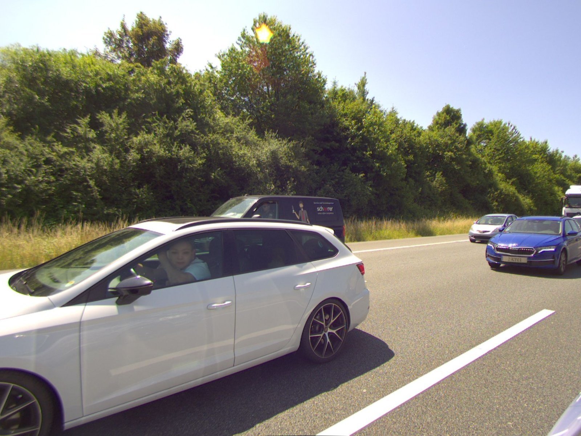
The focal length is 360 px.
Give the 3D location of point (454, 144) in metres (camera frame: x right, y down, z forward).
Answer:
(17.90, -7.65, 38.55)

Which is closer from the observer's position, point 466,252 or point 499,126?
point 466,252

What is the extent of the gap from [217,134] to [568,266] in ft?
49.1

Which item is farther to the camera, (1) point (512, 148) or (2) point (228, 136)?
(1) point (512, 148)

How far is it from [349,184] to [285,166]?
5.26 metres

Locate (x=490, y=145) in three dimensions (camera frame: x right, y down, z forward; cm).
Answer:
(3007, -1047, 5318)

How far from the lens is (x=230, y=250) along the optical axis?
311 cm

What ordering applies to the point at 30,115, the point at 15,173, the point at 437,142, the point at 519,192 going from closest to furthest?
1. the point at 15,173
2. the point at 30,115
3. the point at 437,142
4. the point at 519,192

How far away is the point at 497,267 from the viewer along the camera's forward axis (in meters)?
9.97

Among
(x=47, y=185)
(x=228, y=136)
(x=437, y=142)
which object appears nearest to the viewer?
(x=47, y=185)

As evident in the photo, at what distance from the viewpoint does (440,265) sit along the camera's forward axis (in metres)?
10.2

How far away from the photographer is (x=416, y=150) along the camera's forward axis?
1342 inches

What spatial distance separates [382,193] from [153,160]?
17563 millimetres

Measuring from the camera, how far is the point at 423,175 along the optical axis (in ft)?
112

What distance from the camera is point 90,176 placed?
1432cm

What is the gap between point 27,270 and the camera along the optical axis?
10.8ft

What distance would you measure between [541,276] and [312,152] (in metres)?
16.9

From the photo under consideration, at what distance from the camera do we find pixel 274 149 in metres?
19.1

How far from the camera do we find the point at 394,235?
21.2 meters

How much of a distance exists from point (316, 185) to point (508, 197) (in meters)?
30.1

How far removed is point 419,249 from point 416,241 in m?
4.33

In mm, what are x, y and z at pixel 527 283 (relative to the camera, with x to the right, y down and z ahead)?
(5090, 1355, 7573)

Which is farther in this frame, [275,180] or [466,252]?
[275,180]
